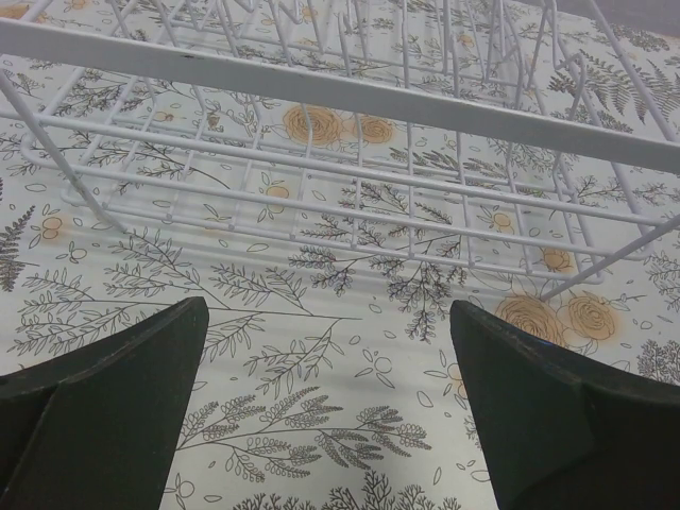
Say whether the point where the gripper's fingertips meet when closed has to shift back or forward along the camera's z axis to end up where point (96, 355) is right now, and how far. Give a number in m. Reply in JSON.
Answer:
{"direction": "back", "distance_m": 0.059}

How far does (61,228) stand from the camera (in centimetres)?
21.0

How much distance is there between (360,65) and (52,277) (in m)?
0.254

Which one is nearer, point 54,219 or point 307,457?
point 307,457

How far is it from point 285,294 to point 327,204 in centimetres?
6.4

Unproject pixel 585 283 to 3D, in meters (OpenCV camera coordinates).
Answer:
(0.146, 0.014, 0.237)

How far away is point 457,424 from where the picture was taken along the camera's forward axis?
18.8 cm

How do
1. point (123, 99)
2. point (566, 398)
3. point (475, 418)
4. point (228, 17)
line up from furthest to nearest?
point (228, 17) → point (123, 99) → point (475, 418) → point (566, 398)

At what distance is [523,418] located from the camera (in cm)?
9.5

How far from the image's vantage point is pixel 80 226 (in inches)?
8.34

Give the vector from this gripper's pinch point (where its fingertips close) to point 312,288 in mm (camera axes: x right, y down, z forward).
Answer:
(-8, -3, 64)

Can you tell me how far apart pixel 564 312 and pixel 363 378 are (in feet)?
0.400

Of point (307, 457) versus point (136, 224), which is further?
point (136, 224)

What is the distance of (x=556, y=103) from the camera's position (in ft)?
1.097

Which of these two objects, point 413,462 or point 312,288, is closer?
point 413,462

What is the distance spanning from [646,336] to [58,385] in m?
0.272

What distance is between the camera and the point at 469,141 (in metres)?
0.292

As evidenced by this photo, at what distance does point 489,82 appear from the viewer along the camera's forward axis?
33.5 centimetres

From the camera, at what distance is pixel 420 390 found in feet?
0.635

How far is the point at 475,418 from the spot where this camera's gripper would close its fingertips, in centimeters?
5.9

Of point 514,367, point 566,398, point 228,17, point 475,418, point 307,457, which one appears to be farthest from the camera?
point 228,17

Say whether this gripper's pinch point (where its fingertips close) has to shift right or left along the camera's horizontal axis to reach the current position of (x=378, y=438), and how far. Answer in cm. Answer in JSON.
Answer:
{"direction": "right", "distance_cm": 2.2}

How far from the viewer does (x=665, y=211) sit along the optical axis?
11.22 inches

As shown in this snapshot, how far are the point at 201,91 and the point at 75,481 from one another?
0.257 metres

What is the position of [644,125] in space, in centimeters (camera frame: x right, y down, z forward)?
(25.7, -10.9, 33.8)

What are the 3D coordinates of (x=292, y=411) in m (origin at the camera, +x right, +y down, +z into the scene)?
(-0.017, 0.066, 0.180)

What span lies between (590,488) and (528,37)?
0.422 m
